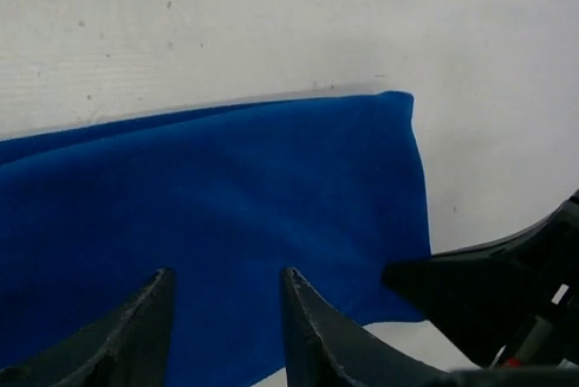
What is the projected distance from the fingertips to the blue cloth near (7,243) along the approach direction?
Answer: 2.3 centimetres
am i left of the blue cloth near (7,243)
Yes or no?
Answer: no
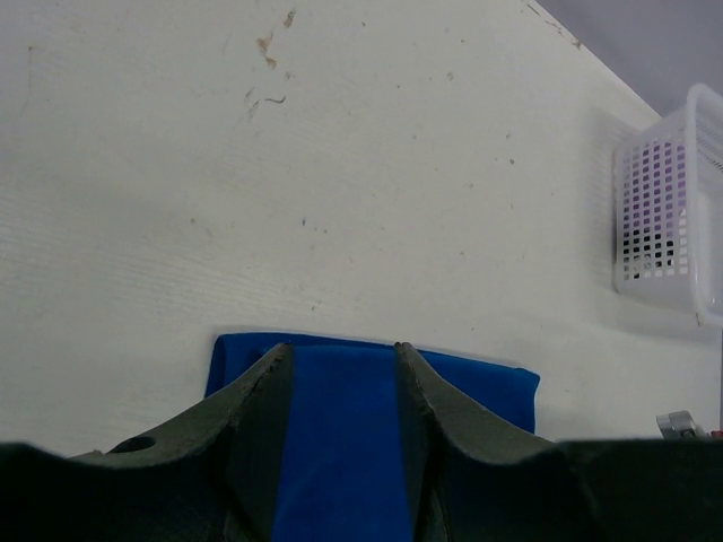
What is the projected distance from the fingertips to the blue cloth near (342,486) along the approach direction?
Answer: 1.6 centimetres
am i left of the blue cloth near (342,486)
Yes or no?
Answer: no
